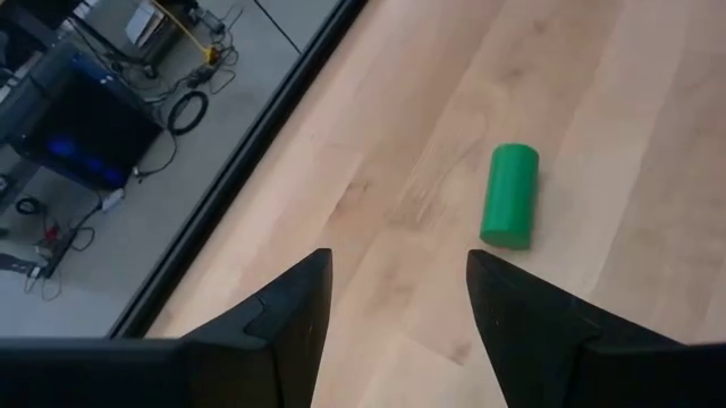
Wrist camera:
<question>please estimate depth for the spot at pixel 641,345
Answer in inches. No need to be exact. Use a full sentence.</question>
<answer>The distance from the camera to the spot at pixel 641,345 is 2 in.</answer>
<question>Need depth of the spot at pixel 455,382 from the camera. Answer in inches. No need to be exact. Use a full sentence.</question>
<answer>Relative to the camera, the spot at pixel 455,382 sits at a depth of 8 in.</answer>
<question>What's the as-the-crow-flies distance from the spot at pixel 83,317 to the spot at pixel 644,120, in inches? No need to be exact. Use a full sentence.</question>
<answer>The direct distance between the spot at pixel 83,317 and the spot at pixel 644,120 works out to 89 in.</answer>
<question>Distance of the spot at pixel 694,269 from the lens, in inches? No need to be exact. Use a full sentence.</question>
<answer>Along the camera's viewing axis, the spot at pixel 694,269 is 7 in out.</answer>
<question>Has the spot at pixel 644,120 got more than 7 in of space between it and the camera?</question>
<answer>Yes</answer>
